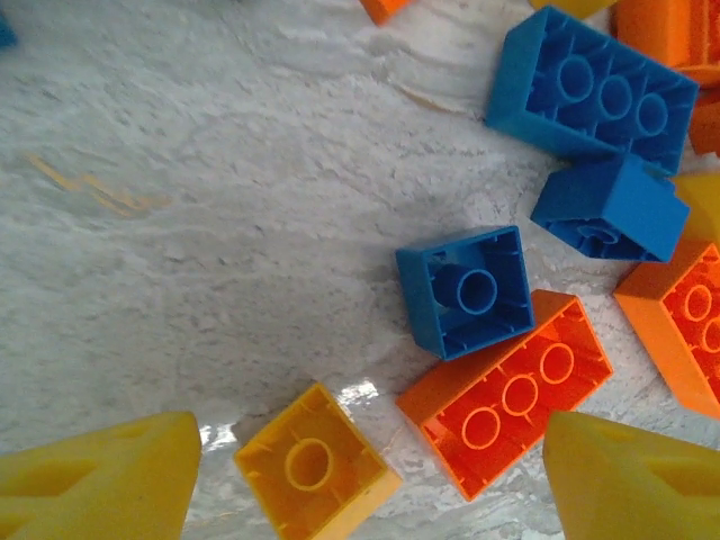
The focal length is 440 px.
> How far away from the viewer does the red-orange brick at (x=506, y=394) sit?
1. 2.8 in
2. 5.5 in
2. 5.5 in
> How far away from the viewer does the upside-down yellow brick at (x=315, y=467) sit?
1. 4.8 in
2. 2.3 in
1. 4.8 in
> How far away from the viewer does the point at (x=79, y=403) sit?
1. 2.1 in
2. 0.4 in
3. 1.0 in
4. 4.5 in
4. 4.5 in
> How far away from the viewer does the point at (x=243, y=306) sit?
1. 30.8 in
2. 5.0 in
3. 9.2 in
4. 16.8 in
2. 5.0 in
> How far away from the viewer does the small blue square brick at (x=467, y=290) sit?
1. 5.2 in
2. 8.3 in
1. 5.2 in
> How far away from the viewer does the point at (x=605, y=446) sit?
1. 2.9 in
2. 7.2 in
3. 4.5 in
1. 2.9 in
